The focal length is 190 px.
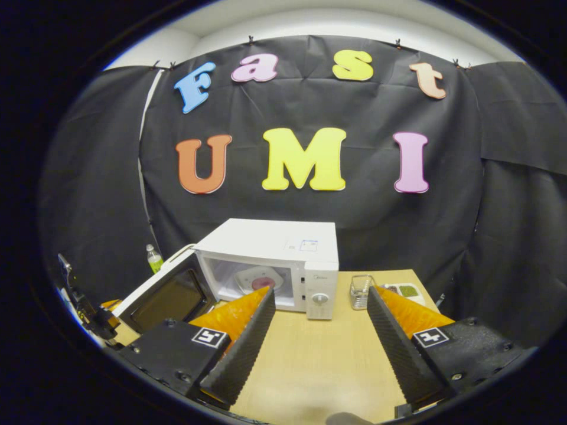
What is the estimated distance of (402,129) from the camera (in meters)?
0.588

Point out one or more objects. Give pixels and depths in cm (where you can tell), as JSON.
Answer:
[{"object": "small tray", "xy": [404, 290], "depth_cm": 51.7}, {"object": "plate", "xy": [258, 278]}, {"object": "microwave", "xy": [290, 248], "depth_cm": 49.0}, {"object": "glass jar", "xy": [361, 292]}]

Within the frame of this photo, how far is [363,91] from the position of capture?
57.9cm

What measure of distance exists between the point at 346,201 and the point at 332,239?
28.4 centimetres

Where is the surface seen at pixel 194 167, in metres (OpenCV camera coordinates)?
(-0.415, -0.232, 0.779)

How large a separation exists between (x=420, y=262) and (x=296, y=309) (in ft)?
2.256

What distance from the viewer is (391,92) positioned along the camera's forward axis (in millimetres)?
541

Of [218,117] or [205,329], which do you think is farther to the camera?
[218,117]

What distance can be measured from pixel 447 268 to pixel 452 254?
108mm

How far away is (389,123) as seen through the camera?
23.61 inches

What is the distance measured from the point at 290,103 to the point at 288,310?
2.895 feet

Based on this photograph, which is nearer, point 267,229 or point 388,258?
point 267,229

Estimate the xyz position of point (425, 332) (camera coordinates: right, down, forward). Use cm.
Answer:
(6.4, 6.5, 5.2)

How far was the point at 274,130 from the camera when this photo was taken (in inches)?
28.38

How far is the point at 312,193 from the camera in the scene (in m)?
0.774

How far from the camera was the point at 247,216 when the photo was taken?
822 millimetres

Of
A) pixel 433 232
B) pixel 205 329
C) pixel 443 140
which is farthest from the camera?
pixel 433 232

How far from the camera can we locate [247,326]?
87 millimetres
